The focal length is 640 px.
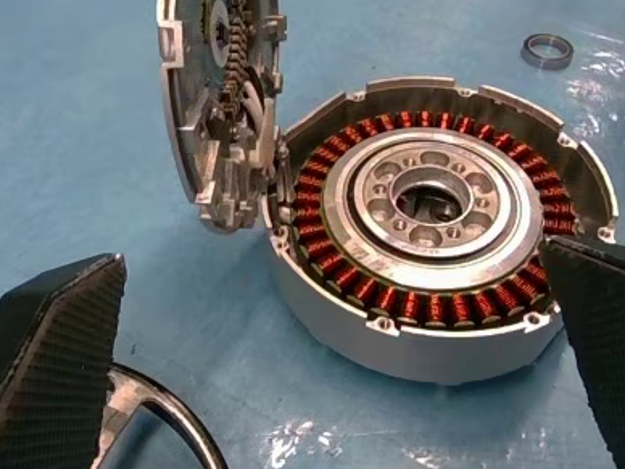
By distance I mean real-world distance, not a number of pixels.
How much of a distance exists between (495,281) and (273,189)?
0.212 feet

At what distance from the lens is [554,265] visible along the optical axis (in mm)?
104

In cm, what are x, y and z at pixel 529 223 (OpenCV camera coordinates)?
(5.8, -0.3, 17.4)

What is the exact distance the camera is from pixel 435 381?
16.4 centimetres

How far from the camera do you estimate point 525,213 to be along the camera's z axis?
176mm

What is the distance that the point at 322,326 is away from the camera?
16.6cm

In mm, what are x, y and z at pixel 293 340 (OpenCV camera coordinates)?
(-5, 31, 185)

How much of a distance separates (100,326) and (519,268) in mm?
113

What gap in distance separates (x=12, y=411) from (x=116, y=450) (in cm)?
10.8

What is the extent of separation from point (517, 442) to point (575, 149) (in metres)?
0.083

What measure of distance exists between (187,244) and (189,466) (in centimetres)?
7.0

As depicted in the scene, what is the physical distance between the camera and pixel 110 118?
0.795 ft

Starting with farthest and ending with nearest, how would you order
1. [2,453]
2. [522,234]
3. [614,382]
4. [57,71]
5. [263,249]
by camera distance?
[57,71] > [263,249] > [522,234] > [614,382] > [2,453]

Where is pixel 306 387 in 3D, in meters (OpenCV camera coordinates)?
(-0.002, 0.042, 0.177)

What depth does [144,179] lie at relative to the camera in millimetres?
222

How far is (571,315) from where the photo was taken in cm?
10.1

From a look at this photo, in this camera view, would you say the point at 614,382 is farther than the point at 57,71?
No

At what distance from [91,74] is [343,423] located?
7.03 inches

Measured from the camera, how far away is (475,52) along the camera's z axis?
0.266 metres

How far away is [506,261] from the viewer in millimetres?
166

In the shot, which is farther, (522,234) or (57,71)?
(57,71)

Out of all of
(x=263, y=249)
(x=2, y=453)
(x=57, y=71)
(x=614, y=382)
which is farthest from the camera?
(x=57, y=71)
